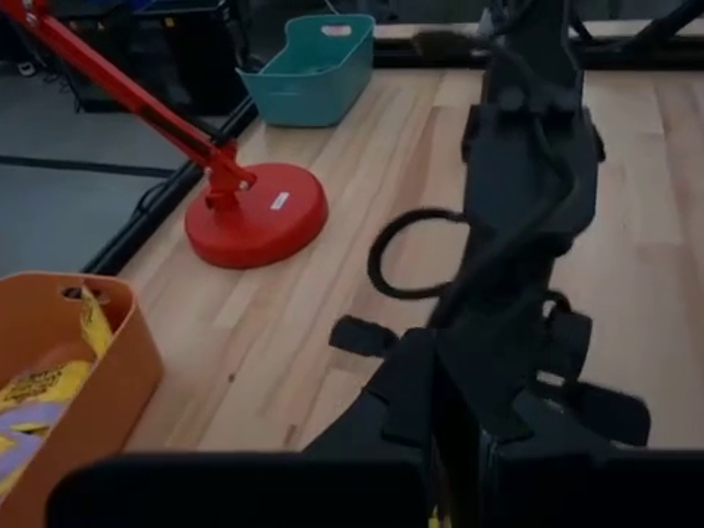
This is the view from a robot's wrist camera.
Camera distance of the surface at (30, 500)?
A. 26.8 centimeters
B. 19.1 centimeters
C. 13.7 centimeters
A.
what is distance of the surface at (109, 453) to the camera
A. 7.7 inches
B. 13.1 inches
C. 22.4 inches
B.
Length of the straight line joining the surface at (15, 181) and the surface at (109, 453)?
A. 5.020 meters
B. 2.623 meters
B.
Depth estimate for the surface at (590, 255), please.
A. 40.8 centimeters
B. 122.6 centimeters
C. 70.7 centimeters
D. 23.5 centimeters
A.
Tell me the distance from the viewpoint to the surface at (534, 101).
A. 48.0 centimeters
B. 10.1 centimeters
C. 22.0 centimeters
C.
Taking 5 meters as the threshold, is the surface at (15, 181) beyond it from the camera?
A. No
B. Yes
A.
